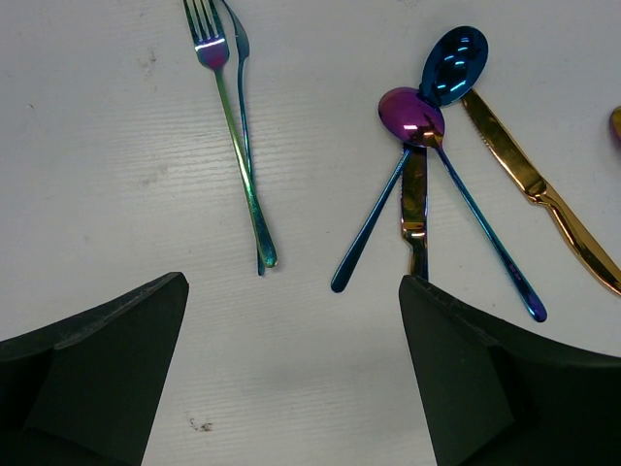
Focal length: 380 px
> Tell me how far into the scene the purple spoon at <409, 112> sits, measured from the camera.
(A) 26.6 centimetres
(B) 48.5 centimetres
A
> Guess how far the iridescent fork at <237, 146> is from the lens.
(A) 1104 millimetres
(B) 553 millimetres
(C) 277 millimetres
C
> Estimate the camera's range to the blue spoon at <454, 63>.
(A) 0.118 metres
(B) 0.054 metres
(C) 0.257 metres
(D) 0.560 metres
C
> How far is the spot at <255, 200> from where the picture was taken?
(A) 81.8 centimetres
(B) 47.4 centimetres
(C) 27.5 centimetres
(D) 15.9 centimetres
C
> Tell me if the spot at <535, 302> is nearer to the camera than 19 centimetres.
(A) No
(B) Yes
A
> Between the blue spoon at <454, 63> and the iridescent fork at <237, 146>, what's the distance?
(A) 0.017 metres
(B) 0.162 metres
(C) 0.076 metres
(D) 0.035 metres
B
